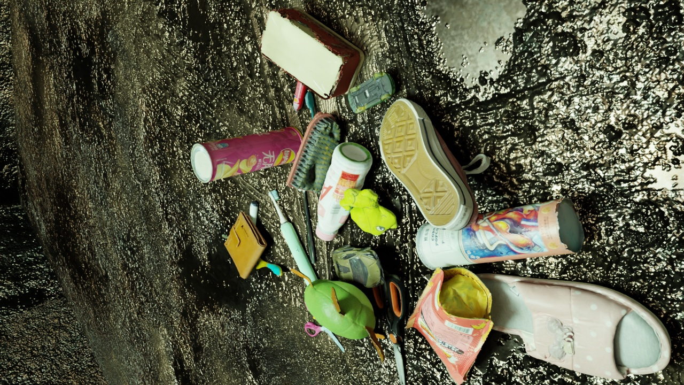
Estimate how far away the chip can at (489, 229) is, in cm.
66.5
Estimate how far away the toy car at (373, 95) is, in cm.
78.2
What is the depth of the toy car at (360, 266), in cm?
87.9
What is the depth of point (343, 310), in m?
0.83
